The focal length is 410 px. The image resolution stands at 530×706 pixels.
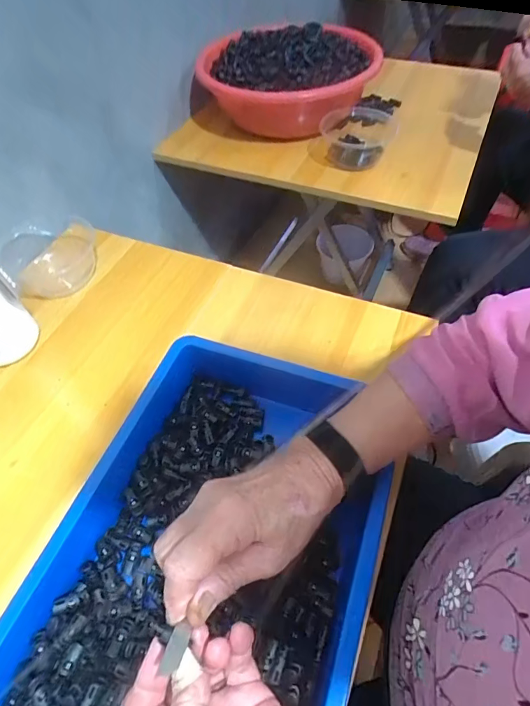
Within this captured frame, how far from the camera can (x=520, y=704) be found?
0.762ft

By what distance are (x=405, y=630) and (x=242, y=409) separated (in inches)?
9.92

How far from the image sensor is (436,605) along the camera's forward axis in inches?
13.38

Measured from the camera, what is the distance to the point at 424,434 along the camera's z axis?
0.328m

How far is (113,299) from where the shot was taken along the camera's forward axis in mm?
617

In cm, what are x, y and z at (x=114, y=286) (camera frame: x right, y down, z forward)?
(-22.9, -10.0, 62.2)

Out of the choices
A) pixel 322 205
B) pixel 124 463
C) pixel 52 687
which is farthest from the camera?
pixel 322 205

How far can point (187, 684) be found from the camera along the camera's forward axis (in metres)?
0.236

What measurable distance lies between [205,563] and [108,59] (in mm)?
751

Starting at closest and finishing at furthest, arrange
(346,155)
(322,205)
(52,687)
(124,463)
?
1. (52,687)
2. (124,463)
3. (346,155)
4. (322,205)

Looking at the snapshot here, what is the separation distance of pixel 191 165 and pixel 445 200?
0.563 meters

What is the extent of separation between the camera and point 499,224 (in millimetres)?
1268

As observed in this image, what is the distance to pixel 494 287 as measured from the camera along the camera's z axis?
701 millimetres

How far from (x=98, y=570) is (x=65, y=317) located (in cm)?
37.2

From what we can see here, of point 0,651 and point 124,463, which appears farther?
point 124,463

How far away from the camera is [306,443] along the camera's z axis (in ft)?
1.056

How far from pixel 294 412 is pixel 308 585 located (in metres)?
0.177

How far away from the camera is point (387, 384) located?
1.099 ft

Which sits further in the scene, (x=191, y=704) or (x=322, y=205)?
(x=322, y=205)

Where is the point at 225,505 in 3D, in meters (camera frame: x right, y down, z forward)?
(-0.025, 0.098, 0.264)

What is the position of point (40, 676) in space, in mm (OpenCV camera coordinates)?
(-165, 238, 301)

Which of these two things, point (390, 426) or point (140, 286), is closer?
point (390, 426)

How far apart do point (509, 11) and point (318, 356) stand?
1252mm
